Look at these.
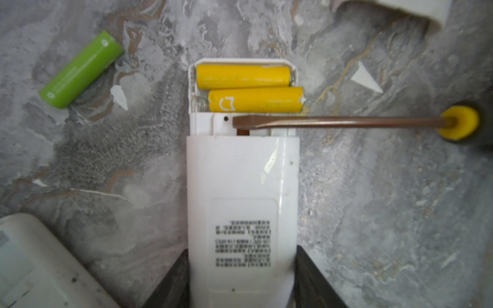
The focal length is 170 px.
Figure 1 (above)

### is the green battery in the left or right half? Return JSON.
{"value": "left"}

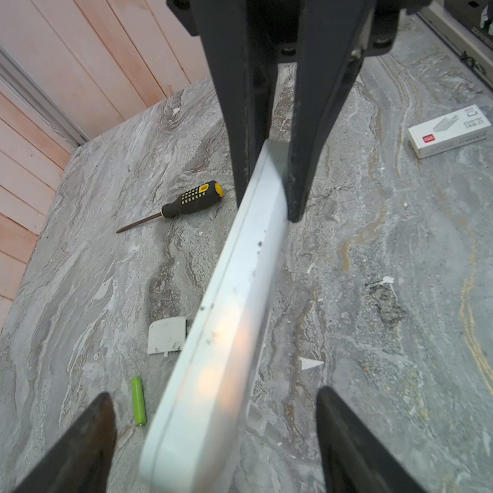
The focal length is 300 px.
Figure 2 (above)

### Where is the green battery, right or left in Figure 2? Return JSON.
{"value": "left"}

